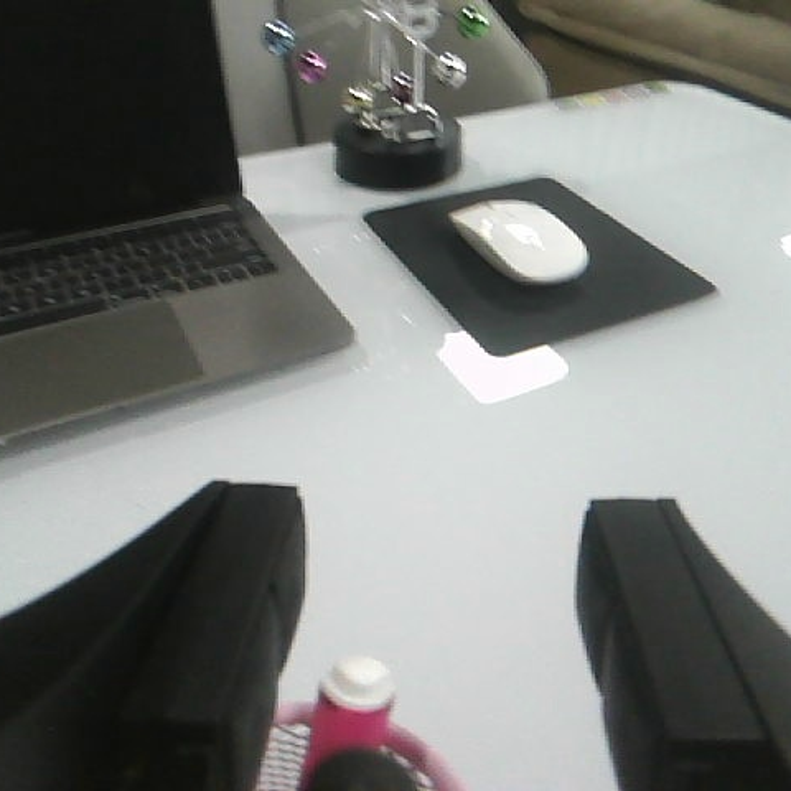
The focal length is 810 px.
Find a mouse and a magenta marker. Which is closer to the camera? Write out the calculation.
Mouse: pixel (516, 234), depth ~ 53.3 cm
Magenta marker: pixel (356, 696), depth ~ 18.7 cm
Compare the depths: 18.7 < 53.3
Closer: magenta marker
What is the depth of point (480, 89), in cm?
85.2
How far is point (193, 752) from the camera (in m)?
0.076
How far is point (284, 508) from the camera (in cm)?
10.8
